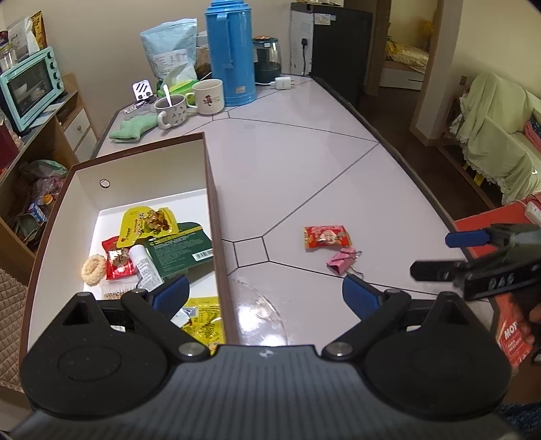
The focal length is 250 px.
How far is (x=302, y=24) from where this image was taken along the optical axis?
2.897 feet

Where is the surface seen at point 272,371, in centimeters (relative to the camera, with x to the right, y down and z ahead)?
(0.1, 3.7, 5.2)

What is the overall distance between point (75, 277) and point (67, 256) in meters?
0.035

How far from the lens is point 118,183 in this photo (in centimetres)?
38.8

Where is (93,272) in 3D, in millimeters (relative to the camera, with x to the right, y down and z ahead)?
(-269, 88, 317)

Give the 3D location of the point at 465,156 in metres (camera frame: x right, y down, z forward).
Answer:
(1.593, -0.470, 1.516)

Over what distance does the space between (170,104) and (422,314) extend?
70.8cm

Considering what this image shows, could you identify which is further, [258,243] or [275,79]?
[275,79]

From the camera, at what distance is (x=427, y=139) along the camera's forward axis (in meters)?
1.852

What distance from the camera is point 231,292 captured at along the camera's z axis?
324 millimetres

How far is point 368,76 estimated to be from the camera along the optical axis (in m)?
2.439

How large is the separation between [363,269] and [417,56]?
380.6 centimetres

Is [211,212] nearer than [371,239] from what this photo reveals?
Yes

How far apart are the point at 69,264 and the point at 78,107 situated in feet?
4.102

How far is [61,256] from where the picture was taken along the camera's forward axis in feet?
0.891

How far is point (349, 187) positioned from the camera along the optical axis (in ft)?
1.489

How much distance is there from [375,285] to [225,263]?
8.55 inches

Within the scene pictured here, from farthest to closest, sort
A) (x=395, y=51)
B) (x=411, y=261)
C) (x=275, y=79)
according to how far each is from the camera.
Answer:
(x=395, y=51), (x=275, y=79), (x=411, y=261)

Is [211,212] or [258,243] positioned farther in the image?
[258,243]

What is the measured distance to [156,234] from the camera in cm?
36.1

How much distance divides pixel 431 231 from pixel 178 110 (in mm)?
631

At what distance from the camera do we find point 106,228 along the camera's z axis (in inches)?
15.36

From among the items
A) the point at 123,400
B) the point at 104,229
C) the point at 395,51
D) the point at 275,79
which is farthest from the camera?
the point at 395,51
